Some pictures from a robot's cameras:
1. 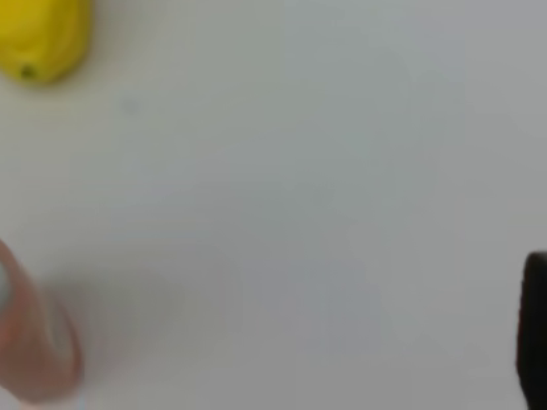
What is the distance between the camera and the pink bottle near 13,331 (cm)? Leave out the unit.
27.0
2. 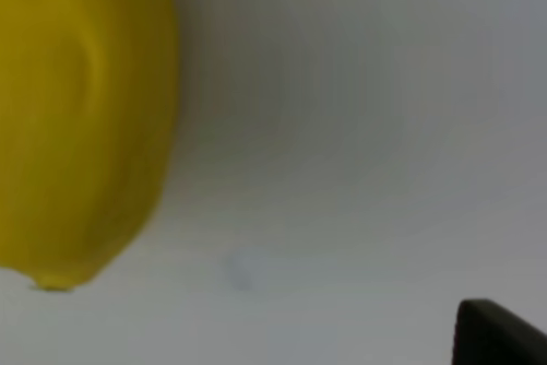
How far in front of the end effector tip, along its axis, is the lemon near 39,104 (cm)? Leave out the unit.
2.7
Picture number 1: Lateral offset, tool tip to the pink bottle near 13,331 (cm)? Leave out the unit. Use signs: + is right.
-7.0
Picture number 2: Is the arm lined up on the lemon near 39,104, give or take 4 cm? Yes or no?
no
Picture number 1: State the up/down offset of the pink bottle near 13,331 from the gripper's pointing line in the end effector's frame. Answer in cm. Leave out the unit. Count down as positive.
10.2
